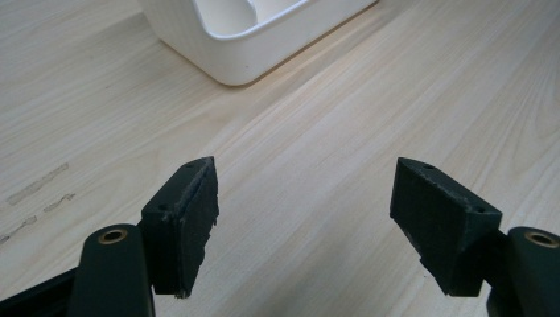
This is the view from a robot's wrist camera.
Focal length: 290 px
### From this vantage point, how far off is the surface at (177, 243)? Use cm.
6.8 centimetres.

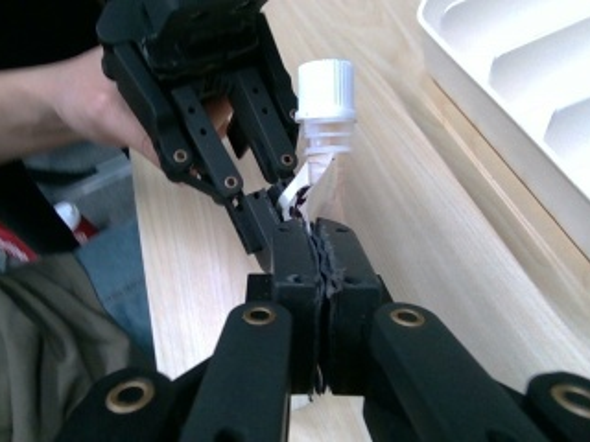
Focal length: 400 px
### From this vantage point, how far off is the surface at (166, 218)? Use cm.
30.7 centimetres.

